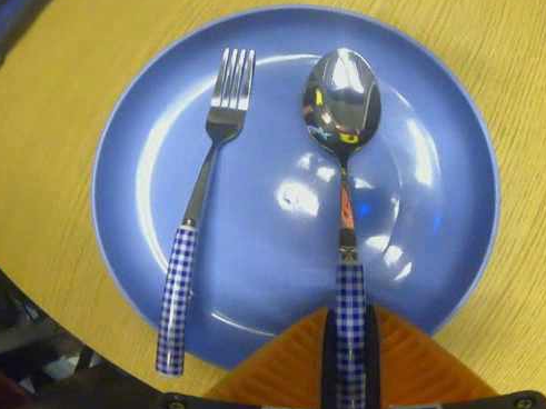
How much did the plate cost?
Can't tell from the photo.

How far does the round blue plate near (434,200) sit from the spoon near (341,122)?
~6.3 cm

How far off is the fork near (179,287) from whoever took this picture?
~16.2 cm

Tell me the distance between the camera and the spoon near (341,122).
~16.1 cm

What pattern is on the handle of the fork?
A blue and white check.

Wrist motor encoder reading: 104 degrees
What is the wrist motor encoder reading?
The wrist motor encoder reads 104 degrees.

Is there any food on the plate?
No, there's no food.

